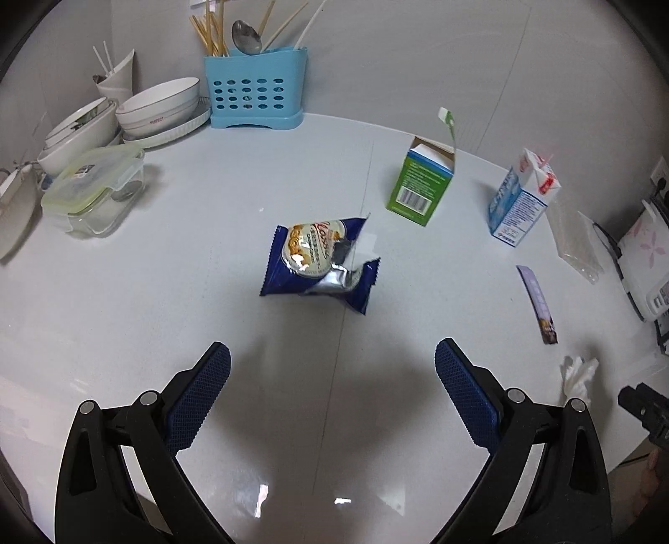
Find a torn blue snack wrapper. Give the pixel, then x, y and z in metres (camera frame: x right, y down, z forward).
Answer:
[320, 262], at (-0.008, -0.009, 0.185)

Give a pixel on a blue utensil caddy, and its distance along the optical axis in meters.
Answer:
(255, 90), 0.296 meters

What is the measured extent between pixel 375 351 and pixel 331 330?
1.43 inches

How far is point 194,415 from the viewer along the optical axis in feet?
0.23

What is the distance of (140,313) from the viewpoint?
171 mm

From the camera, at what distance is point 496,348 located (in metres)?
0.19

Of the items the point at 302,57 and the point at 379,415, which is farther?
the point at 302,57

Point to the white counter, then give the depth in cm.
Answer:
(167, 260), 20.3 cm

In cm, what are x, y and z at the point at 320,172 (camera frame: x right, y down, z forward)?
(-1.4, -12.3, 29.3)

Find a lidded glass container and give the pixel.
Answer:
[94, 191]

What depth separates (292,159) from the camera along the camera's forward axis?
0.997ft

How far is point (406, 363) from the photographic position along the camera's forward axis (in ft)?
0.58

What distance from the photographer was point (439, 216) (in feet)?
0.89

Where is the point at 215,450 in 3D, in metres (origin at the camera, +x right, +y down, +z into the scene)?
(-0.077, 0.116, 0.128)

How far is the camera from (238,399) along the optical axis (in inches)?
5.92

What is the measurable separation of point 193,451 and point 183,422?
104 millimetres

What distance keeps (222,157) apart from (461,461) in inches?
16.36

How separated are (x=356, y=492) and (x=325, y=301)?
14.5 centimetres

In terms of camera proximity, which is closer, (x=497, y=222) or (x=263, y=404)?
(x=263, y=404)

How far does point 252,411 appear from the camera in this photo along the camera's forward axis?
14.8 centimetres

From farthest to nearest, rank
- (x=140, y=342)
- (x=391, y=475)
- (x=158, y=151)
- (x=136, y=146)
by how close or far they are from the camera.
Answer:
1. (x=158, y=151)
2. (x=136, y=146)
3. (x=140, y=342)
4. (x=391, y=475)
